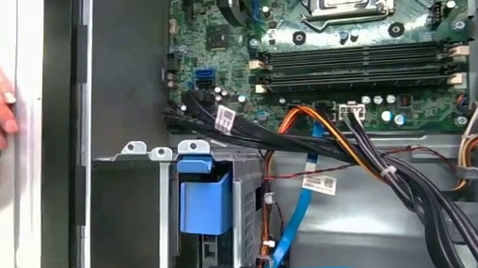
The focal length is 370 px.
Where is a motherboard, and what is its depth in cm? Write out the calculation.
Pixel: (331, 10)
Opposite edges: (169, 20), (470, 20)
Span in pixels = 470 - 169 = 301 px
Real span ~ 24.7 cm
Distance = focal length * real span / span in pixels = 370 * 24.7 / 301 = 30.4 cm
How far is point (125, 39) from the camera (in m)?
0.255
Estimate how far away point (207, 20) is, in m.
0.343
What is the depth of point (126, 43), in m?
0.256
